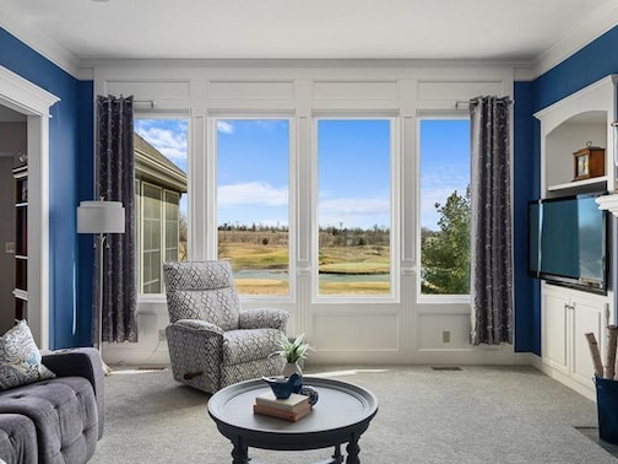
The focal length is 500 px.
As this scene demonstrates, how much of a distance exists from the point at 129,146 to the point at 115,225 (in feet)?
2.89

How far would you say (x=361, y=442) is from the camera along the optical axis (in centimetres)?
304

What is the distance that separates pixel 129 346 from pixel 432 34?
408cm

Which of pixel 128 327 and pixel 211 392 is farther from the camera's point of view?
pixel 128 327

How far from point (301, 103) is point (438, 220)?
1823 mm

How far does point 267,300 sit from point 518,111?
10.3 ft

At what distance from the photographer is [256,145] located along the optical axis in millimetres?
5099

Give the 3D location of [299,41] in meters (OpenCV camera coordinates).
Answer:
(-0.08, -1.69, 4.41)

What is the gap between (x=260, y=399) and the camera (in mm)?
2374

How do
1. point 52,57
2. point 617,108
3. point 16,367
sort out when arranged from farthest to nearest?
point 52,57, point 617,108, point 16,367

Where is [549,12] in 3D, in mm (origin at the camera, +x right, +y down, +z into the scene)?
(1859, -1689, 3856)

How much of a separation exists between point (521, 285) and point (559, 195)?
3.08 ft

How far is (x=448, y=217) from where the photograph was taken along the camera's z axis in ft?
16.7

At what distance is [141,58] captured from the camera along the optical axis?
16.1 feet

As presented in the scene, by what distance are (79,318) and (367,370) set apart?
2878 millimetres

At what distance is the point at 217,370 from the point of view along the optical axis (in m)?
3.82

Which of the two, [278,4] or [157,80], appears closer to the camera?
[278,4]

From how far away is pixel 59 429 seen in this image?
7.82 ft

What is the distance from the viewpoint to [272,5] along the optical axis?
12.2ft

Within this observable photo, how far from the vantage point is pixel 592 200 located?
12.5ft

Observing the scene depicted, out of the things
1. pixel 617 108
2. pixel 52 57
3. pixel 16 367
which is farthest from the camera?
pixel 52 57

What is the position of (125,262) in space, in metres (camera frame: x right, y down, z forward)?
(-1.78, 0.29, 4.82)
